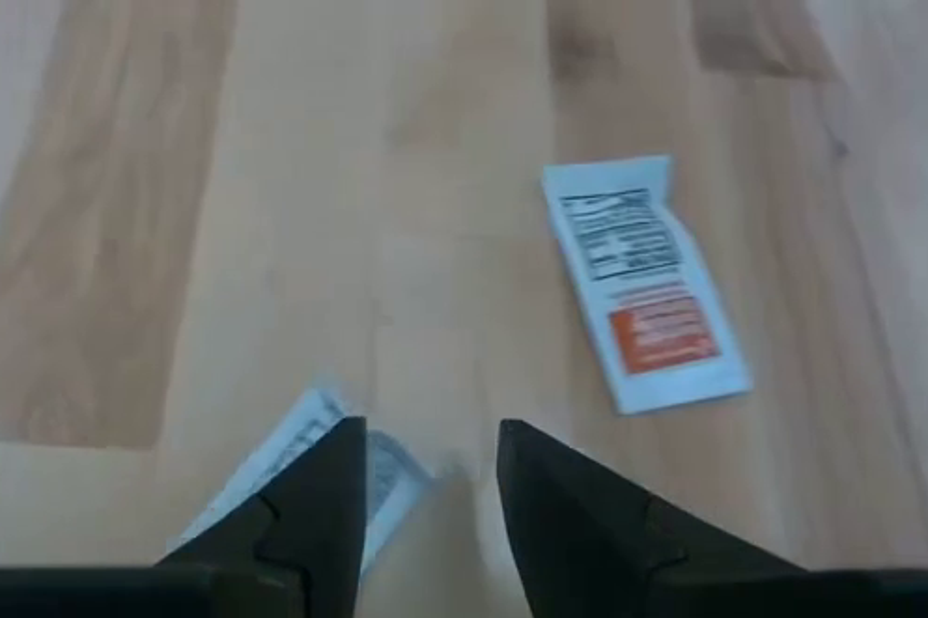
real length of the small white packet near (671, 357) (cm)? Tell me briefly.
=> Approximately 6.3 cm.
